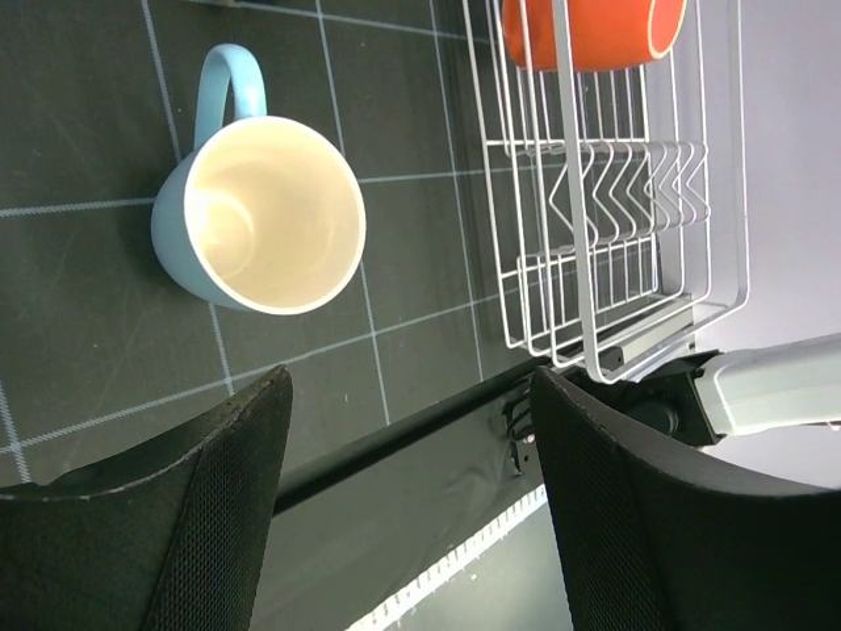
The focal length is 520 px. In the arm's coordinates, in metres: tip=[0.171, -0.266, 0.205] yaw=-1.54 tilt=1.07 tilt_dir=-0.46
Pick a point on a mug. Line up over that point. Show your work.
Mug: at (258, 217)
Spot straight below the gripper: (193, 351)
Error right in the picture ≈ 0.030 m
Error up in the picture ≈ 0.077 m
Picture right, in the arm's axes = (cos(yaw), sin(yaw)) = (cos(-1.54), sin(-1.54)) = (0.031, -1.000)
Picture up, in the arm's axes = (-sin(yaw), cos(yaw)) = (1.000, 0.031)
Move = error right × picture right + error up × picture up = 0.030 × (0.031, -1.000) + 0.077 × (1.000, 0.031) = (0.078, -0.028) m
New position = tip + move = (0.171, -0.266) + (0.078, -0.028) = (0.249, -0.294) m
Length of the move = √(0.078² + (-0.028)²) = 0.083 m
Lined up already (within 0.02 m)? 0.083 ≥ 0.02, so no
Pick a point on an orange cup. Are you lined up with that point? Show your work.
Orange cup: at (614, 33)
Spot straight below the gripper: (193, 351)
Error right in the picture ≈ 0.213 m
Error up in the picture ≈ 0.202 m
Picture right, in the arm's axes = (cos(yaw), sin(yaw)) = (cos(-1.54), sin(-1.54)) = (0.031, -1.000)
Picture up, in the arm's axes = (-sin(yaw), cos(yaw)) = (1.000, 0.031)
Move = error right × picture right + error up × picture up = 0.213 × (0.031, -1.000) + 0.202 × (1.000, 0.031) = (0.209, -0.207) m
New position = tip + move = (0.171, -0.266) + (0.209, -0.207) = (0.380, -0.473) m
Length of the move = √(0.209² + (-0.207)²) = 0.294 m
Lined up (within 0.02 m)? 0.294 ≥ 0.02, so no
